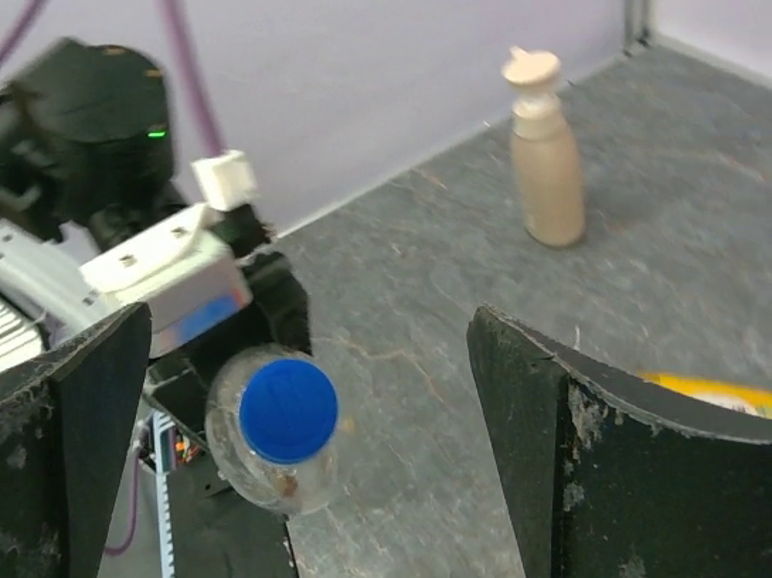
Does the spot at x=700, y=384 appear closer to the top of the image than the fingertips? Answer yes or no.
no

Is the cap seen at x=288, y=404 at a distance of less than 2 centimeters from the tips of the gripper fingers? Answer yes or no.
no

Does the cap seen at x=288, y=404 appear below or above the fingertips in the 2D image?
below

